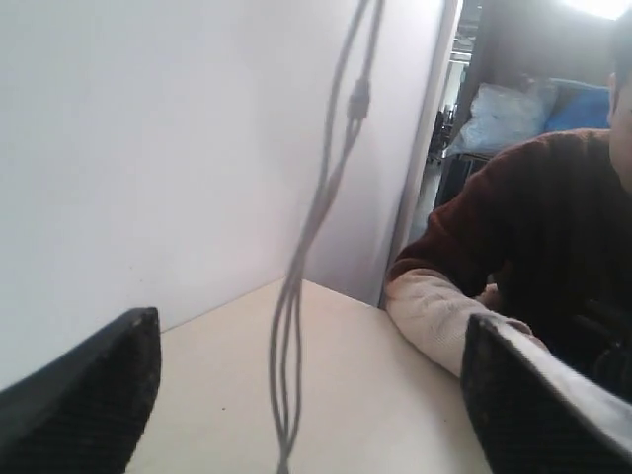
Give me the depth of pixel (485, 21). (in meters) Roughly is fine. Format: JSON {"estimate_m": 3.51}
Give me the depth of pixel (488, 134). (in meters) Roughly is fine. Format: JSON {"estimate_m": 3.62}
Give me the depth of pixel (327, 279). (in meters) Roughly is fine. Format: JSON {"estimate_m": 1.02}
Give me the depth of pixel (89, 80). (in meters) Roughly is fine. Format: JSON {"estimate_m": 0.43}
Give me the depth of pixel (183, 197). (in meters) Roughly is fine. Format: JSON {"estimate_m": 0.57}
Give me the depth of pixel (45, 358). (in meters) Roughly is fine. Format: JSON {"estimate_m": 0.47}
